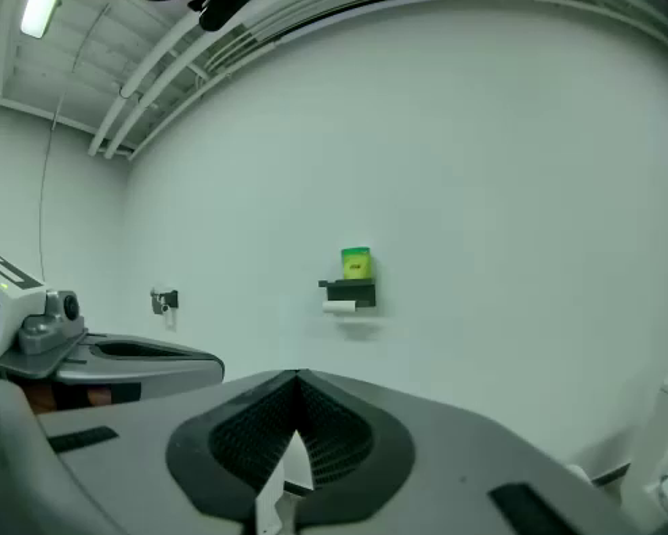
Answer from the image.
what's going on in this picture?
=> a grey gripper is in the foreground facing a plain pale wall, where a small dark shelf holds a green and yellow container, with another device at the left and white pipes along the ceiling.
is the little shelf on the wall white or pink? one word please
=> black
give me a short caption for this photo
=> gripper facing a wall with a small shelf
What's the z-distance of the green can located at <355, 264> from the camera (mm)?
=> around 635 millimeters
